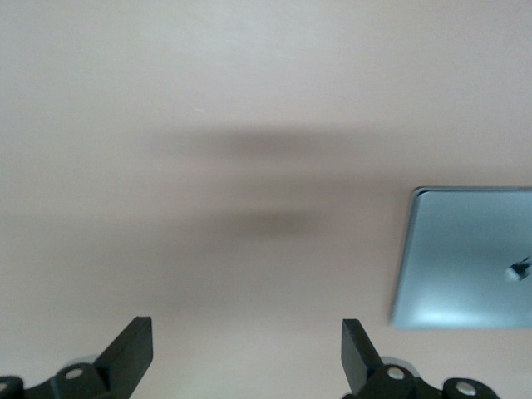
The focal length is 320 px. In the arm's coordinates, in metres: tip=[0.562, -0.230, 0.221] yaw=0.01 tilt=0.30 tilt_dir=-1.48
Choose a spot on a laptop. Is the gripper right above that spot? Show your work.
Laptop: pixel (466, 278)
Going straight down, the gripper lands at: (253, 183)
Offset right in the picture ~ 0.278 m
Offset up in the picture ~ -0.140 m
Picture right, in the arm's axes = (cos(yaw), sin(yaw)) = (cos(0.01), sin(0.01)) = (1.000, 0.010)
Picture up, in the arm's axes = (-sin(yaw), cos(yaw)) = (-0.010, 1.000)
Move = offset right * picture right + offset up * picture up = 0.278 * (1.000, 0.010) + (-0.140) * (-0.010, 1.000) = (0.279, -0.137) m
Target = tip + move = (0.562, -0.230) + (0.279, -0.137) = (0.841, -0.367) m
Distance to move = sqrt(0.279**2 + (-0.137)**2) = 0.311 m
Lined up (within 0.02 m)? 0.311 >= 0.02, so no
